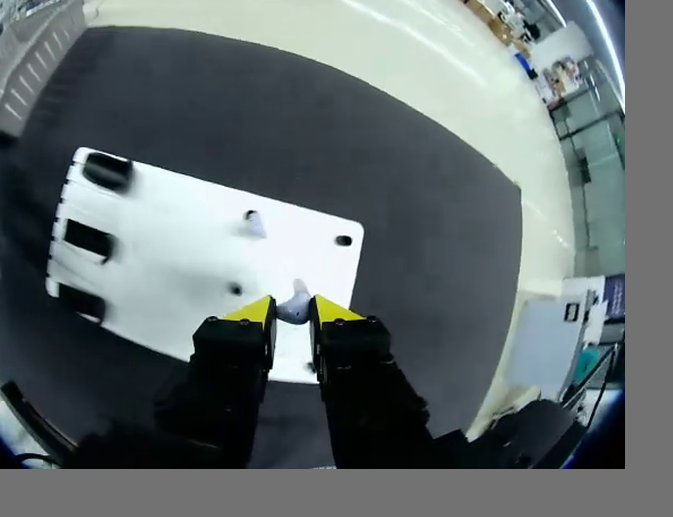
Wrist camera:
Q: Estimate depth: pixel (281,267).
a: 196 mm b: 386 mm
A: a
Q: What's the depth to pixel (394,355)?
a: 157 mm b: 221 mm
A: b
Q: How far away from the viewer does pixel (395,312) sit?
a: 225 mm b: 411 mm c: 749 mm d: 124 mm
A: a
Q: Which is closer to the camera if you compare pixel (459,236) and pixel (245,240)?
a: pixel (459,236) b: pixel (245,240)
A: b
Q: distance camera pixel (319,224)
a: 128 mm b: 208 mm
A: b
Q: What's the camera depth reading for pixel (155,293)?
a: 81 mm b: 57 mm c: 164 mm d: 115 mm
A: c
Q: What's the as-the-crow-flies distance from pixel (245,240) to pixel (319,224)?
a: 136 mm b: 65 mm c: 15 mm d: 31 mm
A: b
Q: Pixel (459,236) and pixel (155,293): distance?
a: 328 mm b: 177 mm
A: a
